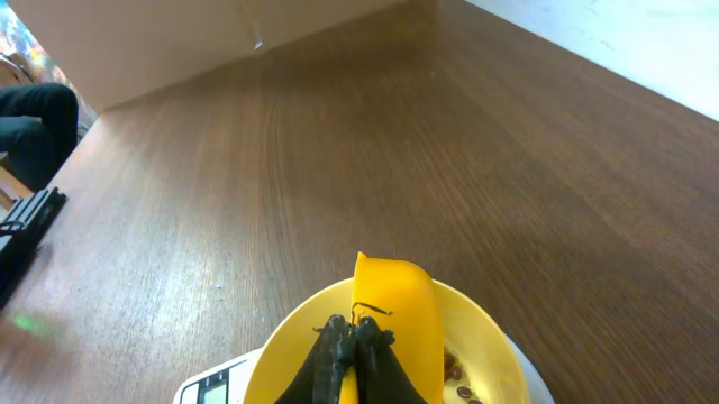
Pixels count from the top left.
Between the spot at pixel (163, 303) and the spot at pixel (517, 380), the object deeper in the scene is the spot at pixel (163, 303).
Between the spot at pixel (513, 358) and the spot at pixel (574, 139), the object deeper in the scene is the spot at pixel (574, 139).
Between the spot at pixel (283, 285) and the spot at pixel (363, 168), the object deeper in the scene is the spot at pixel (363, 168).
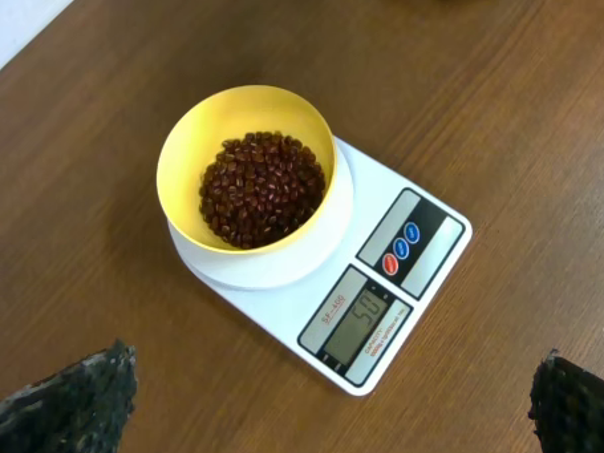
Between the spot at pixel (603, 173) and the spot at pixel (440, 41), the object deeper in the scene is the spot at pixel (440, 41).
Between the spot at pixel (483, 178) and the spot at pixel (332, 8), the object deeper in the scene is the spot at pixel (332, 8).
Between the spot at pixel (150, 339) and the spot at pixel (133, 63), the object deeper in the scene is the spot at pixel (133, 63).
